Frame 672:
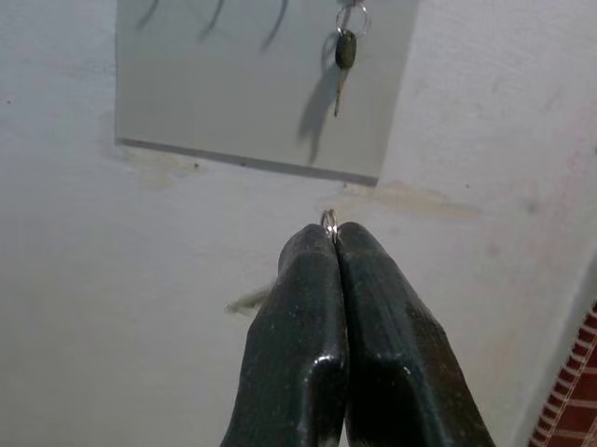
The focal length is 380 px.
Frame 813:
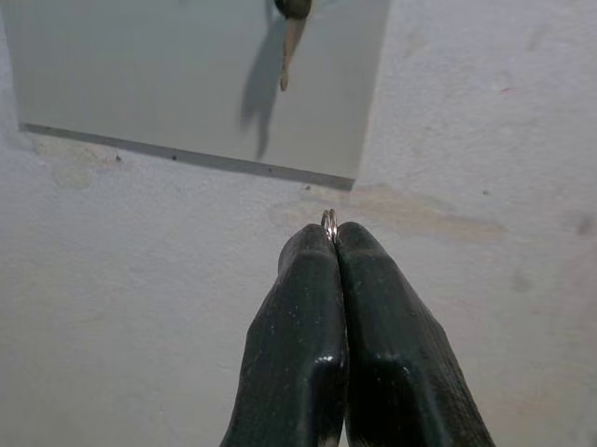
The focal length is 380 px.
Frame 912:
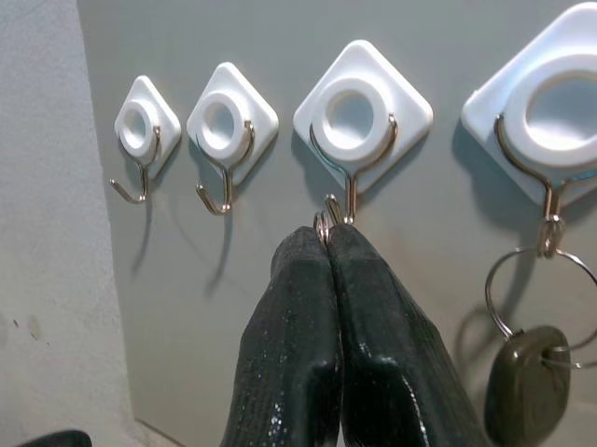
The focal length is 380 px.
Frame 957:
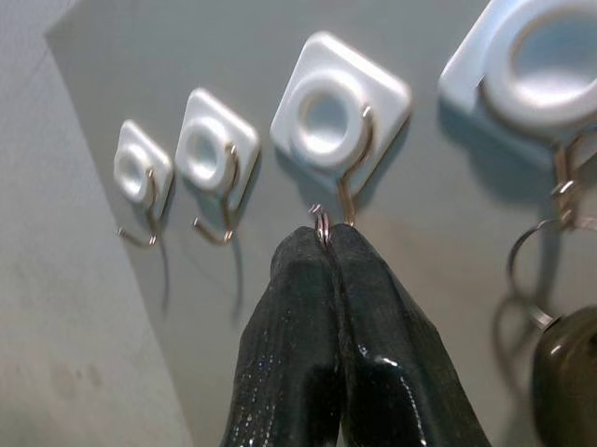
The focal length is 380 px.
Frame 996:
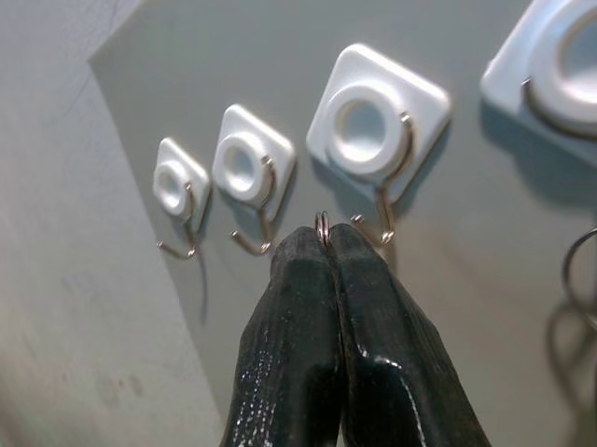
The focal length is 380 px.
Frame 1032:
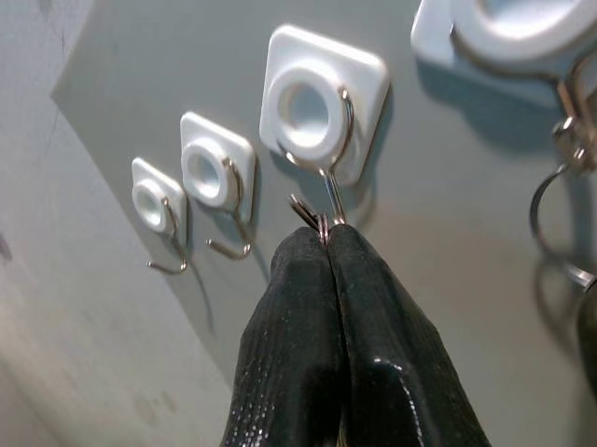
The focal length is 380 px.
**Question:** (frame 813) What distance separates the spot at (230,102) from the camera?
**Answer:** 28.7 centimeters

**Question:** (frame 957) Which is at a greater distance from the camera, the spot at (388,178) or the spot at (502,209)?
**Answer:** the spot at (388,178)

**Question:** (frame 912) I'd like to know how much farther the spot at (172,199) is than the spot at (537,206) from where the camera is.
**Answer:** 8.5 centimeters

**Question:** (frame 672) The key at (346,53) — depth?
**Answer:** 34.8 centimeters

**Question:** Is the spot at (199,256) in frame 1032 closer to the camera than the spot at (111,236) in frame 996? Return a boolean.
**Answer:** true

